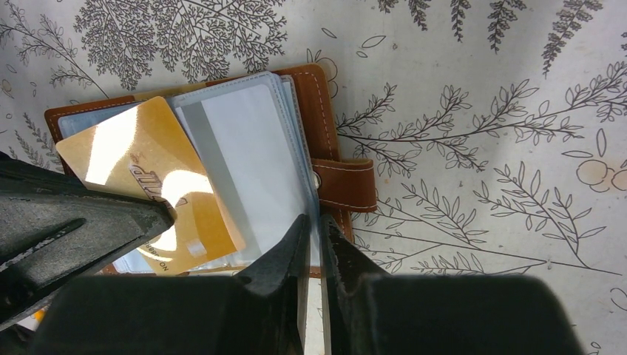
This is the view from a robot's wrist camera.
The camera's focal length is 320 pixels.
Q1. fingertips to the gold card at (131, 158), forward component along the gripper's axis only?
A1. 22 millimetres

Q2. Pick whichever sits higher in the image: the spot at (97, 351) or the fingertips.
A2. the fingertips

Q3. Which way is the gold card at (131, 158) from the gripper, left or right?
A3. left

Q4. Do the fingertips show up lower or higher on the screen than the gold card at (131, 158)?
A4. lower

